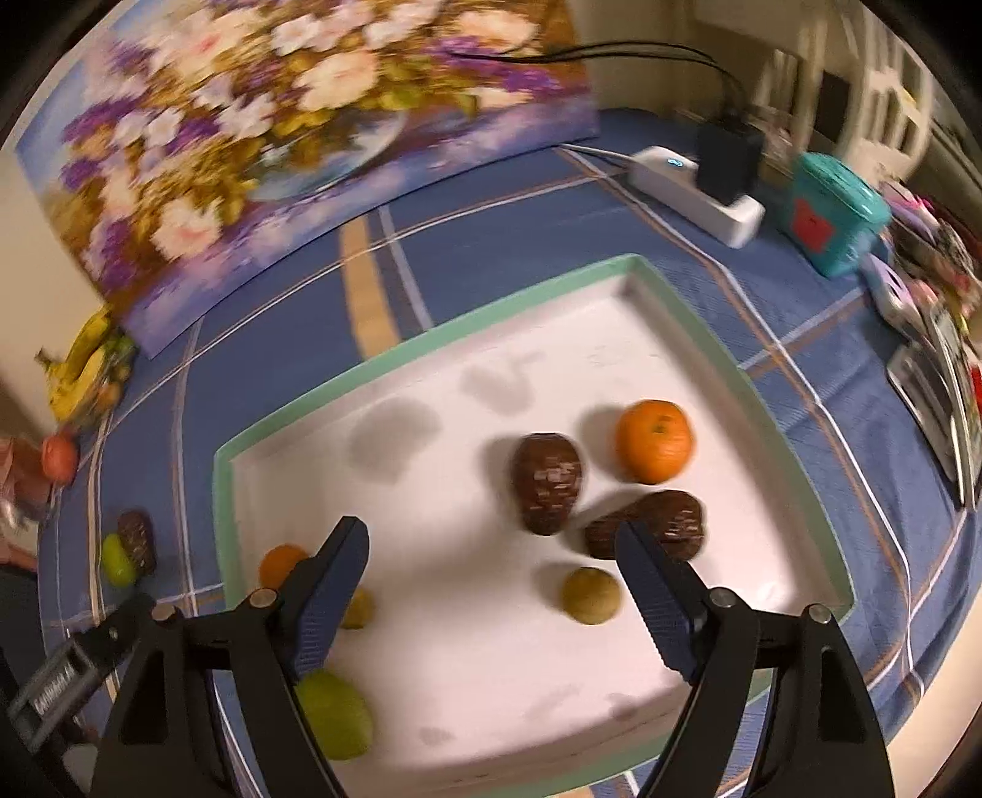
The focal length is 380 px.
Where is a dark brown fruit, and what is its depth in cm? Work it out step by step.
Location: (547, 469)
Endpoints: (546, 433), (546, 534)
Size in the image = 534 − 433 = 101 px
Actual size ≈ 4.5 cm
Depth = focal length × actual size / size in the image = 380 × 4.5 / 101 = 16.9 cm
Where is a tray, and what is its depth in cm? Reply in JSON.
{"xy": [492, 693], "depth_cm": 14.5}
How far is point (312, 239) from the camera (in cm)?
31.9
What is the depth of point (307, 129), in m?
0.236
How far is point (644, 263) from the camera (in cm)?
19.4
